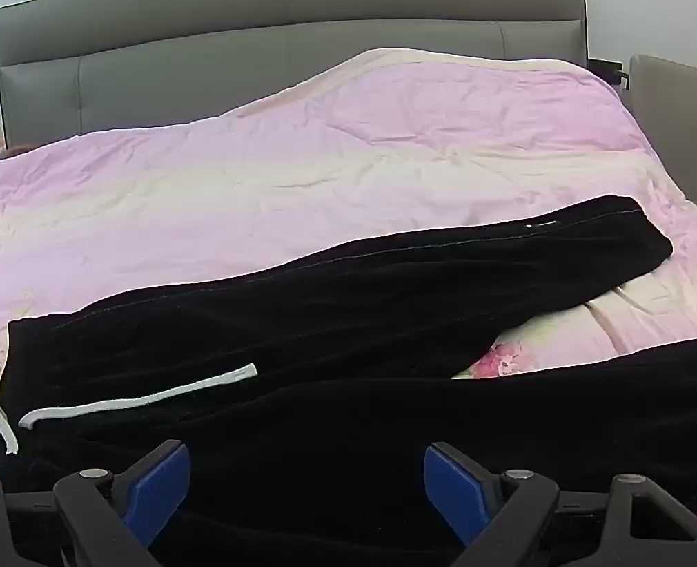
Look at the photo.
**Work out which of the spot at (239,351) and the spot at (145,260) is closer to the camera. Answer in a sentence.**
Of the spot at (239,351) and the spot at (145,260), nearest the camera position is the spot at (239,351).

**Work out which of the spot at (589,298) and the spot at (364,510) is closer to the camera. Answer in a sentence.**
Of the spot at (589,298) and the spot at (364,510), nearest the camera position is the spot at (364,510).

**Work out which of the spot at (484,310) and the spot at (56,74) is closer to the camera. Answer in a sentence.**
Of the spot at (484,310) and the spot at (56,74), nearest the camera position is the spot at (484,310).

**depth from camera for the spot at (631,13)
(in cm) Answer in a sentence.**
The distance from the camera to the spot at (631,13) is 138 centimetres.

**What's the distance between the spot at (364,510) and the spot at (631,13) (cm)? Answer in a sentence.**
Measured point to point, the spot at (364,510) and the spot at (631,13) are 180 centimetres apart.

